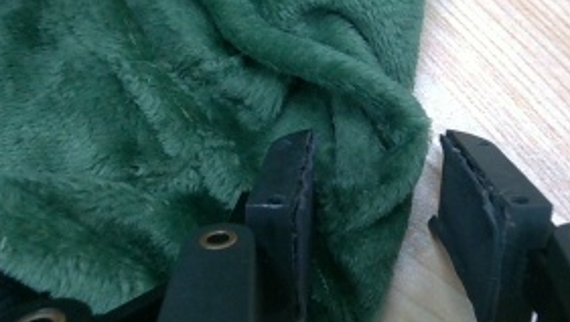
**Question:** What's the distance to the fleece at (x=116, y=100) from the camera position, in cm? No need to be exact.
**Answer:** 10 centimetres

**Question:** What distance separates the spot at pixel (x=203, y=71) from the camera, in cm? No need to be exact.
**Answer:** 10 centimetres

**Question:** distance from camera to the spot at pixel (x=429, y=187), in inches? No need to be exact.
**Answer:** 4 inches

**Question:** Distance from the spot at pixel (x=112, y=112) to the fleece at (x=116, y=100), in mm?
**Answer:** 3 millimetres

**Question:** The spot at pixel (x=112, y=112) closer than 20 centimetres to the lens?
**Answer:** yes

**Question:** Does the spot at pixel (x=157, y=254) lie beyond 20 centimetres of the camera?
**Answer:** no

